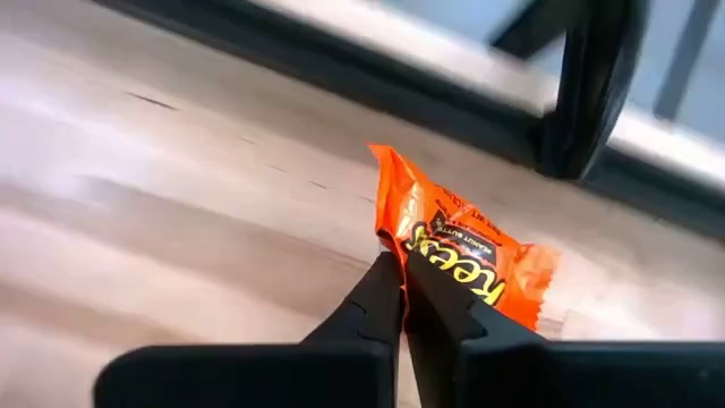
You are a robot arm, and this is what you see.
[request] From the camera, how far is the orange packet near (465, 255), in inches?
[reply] around 4.7 inches
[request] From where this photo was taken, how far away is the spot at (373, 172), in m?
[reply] around 0.157 metres
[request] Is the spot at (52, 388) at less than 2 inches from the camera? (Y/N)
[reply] N
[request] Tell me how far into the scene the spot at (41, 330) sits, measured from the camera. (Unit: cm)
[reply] around 15.2 centimetres
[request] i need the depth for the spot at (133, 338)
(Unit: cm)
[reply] around 15.4 centimetres
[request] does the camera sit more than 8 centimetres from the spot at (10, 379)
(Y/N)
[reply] Y
